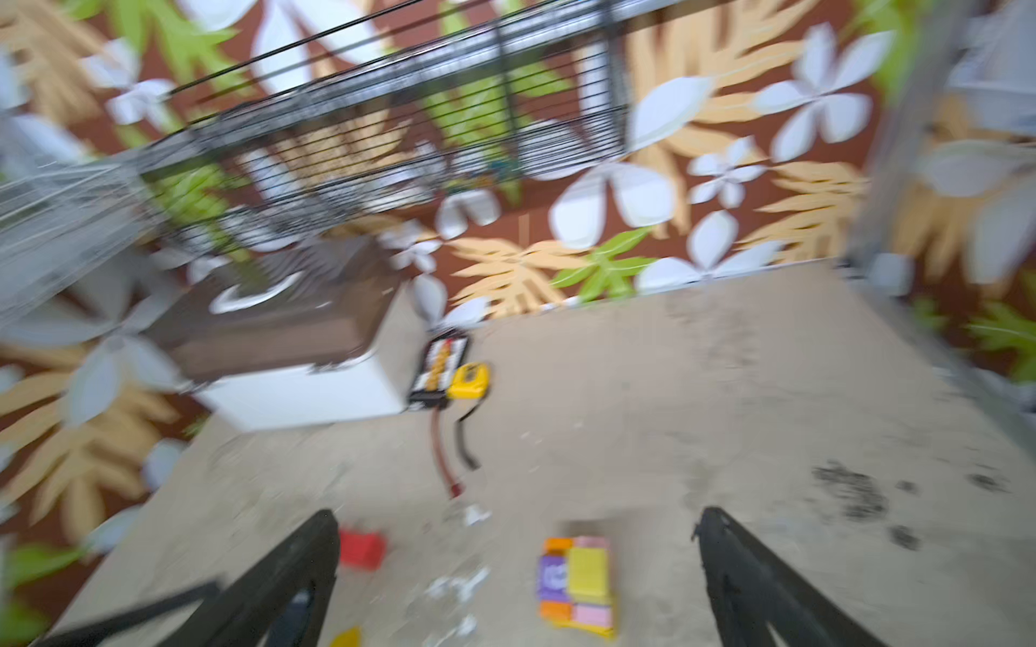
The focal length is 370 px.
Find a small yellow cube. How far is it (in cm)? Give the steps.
Position in the image: (588, 560)
Edges: (568, 576), (608, 576)
Size in the image = 608 - 568 = 40 px
Actual size ~ 3.0 cm
Distance = focal length * actual size / size in the image = 370 * 3.0 / 40 = 27.8 cm
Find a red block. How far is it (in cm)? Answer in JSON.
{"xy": [361, 546], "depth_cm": 40.4}
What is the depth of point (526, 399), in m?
0.529
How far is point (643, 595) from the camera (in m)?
0.335
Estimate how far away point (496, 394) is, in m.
0.548
